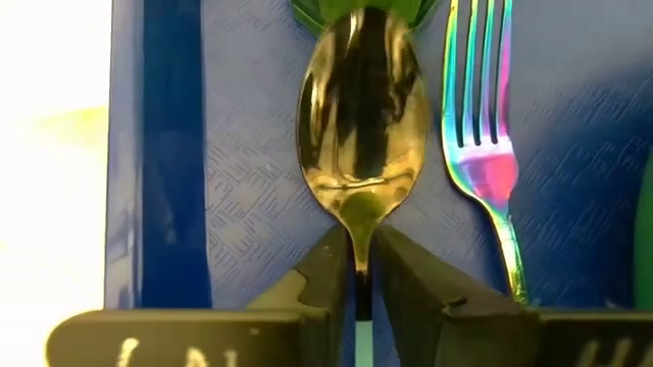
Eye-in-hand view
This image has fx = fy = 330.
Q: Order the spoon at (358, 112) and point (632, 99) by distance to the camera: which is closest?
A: the spoon at (358, 112)
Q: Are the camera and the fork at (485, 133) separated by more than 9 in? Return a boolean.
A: false
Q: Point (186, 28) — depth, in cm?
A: 11.5 cm
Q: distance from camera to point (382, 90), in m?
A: 0.097 m
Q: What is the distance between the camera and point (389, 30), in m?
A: 0.097 m
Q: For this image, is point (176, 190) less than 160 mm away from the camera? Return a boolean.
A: true
